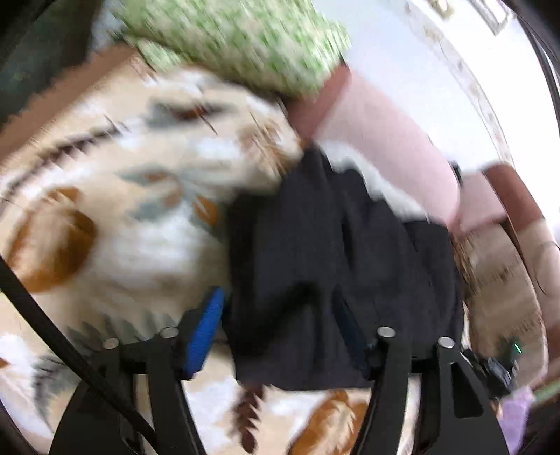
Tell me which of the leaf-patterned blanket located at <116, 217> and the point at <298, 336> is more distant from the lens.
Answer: leaf-patterned blanket located at <116, 217>
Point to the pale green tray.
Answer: Can't see any pale green tray
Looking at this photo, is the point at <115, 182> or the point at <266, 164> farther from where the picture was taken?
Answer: point at <266, 164>
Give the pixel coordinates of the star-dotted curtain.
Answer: No star-dotted curtain in view
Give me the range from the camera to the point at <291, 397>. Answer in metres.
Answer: 0.178
